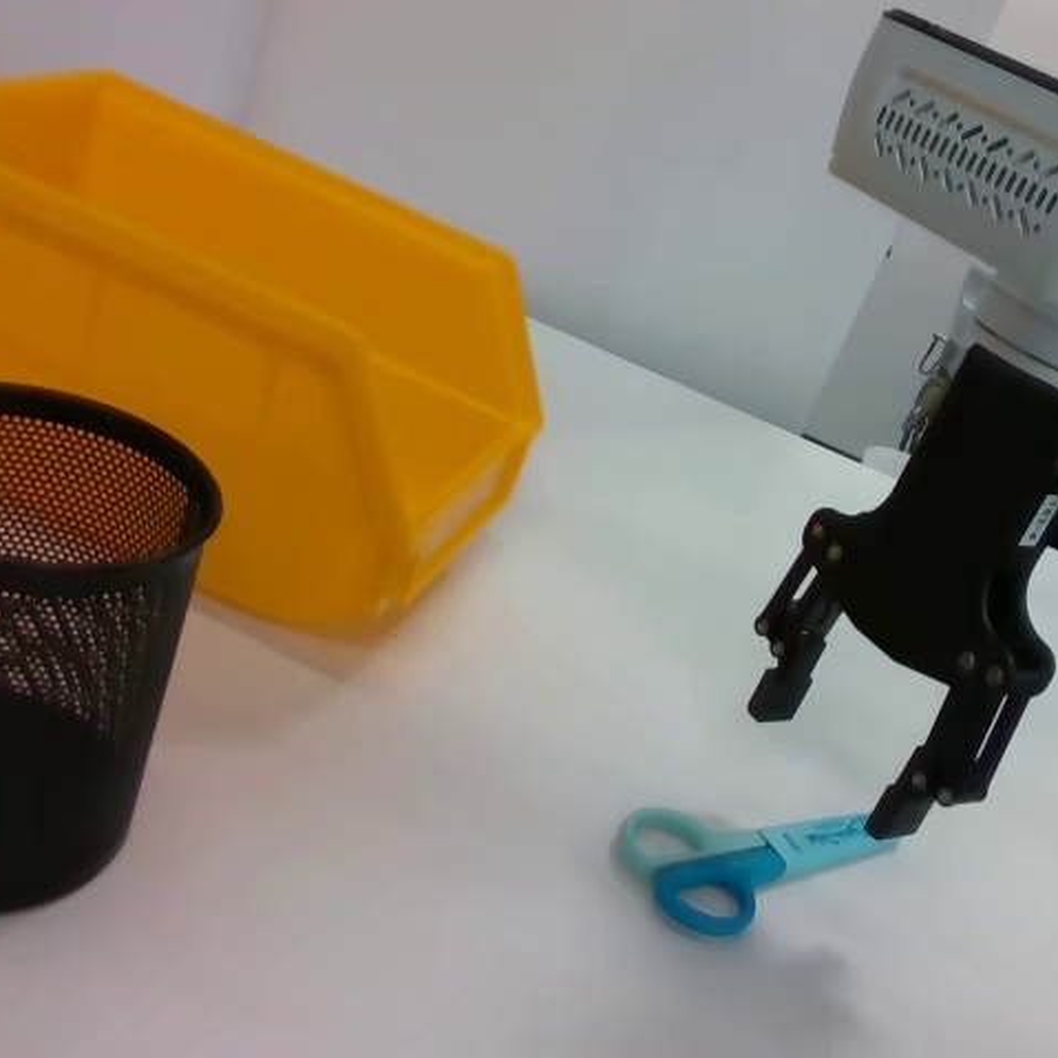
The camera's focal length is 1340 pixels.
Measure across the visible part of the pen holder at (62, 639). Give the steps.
True size ≈ 12.0 cm
Opposite edges: (98, 403), (98, 873)
Size in pixels = 873 - 403 = 470 px
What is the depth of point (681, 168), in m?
0.822
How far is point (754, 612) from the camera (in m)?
0.613
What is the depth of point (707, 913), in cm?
41.6
